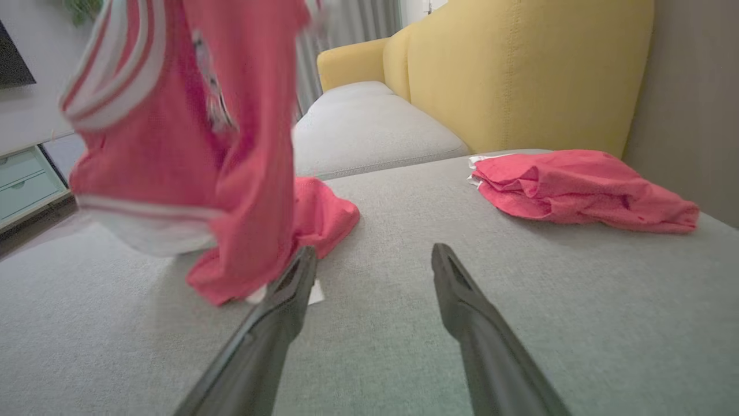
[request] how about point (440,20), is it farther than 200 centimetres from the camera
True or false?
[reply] False.
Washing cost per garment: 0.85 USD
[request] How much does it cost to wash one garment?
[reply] Washing one garment costs 0.85 USD.
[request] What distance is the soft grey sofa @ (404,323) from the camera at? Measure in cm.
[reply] 20.4
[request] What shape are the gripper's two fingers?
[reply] Long, narrow and tapered
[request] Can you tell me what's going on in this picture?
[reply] A two-fingered gripper faces a grey sofa seat with red fabric items on it, one of them blurred at the left, with a yellow backrest behind.
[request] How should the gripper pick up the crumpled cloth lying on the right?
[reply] Pinch a raised fold of the fabric gently between the fingers and lift it slowly.
